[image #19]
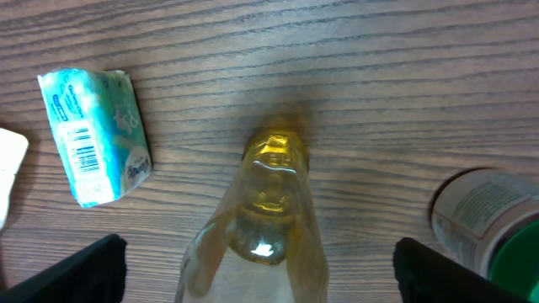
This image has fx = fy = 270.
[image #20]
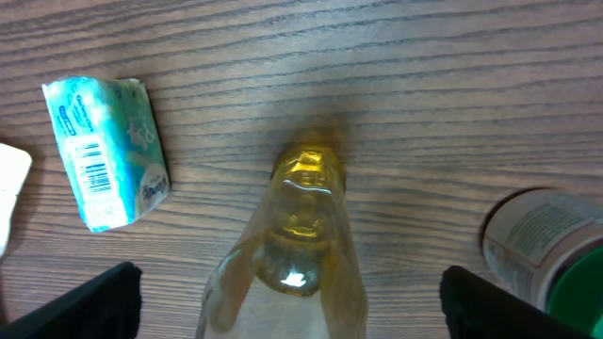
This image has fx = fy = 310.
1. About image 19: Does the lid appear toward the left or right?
right
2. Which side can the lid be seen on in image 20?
right
